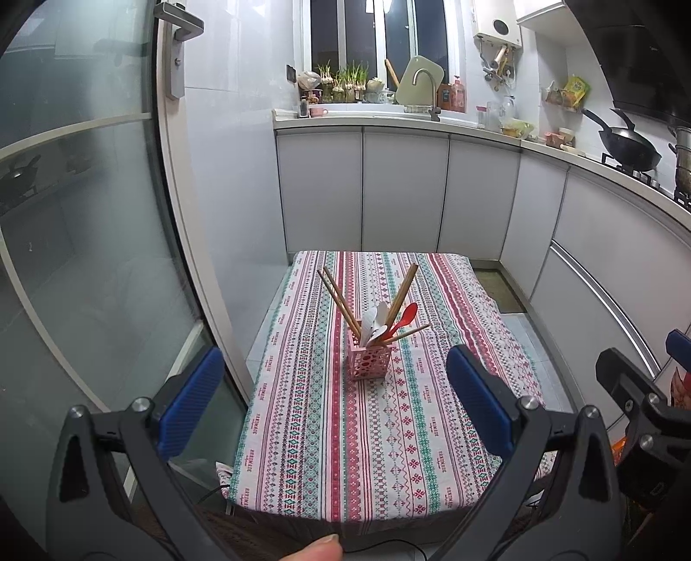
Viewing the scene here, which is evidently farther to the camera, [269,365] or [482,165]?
[482,165]

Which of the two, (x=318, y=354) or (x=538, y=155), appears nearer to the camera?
(x=318, y=354)

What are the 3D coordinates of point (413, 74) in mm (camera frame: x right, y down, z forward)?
(423, -1081, 1128)

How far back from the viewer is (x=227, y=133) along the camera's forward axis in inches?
26.23

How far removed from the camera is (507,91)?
127.0cm

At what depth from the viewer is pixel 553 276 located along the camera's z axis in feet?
2.906

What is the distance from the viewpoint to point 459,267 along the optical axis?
2.752 ft

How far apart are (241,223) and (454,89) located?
1580 millimetres

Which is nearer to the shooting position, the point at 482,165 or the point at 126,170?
the point at 126,170

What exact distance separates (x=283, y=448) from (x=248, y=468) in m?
0.066

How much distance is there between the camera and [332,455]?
35.6cm

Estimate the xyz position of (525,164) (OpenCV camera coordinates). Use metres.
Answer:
(0.939, -0.554, 1.022)

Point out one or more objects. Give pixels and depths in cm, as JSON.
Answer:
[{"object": "red spoon", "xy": [406, 318], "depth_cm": 43.1}, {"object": "white spoon", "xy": [369, 322], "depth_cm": 46.1}, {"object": "pink perforated utensil holder", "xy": [370, 360], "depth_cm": 45.4}, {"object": "striped tablecloth", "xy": [328, 452], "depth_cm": 36.1}]

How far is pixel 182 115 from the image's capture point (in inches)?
12.64

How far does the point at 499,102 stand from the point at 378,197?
1.236 m

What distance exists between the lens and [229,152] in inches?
27.38

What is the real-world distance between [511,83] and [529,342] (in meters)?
1.687

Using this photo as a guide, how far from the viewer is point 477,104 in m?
1.365
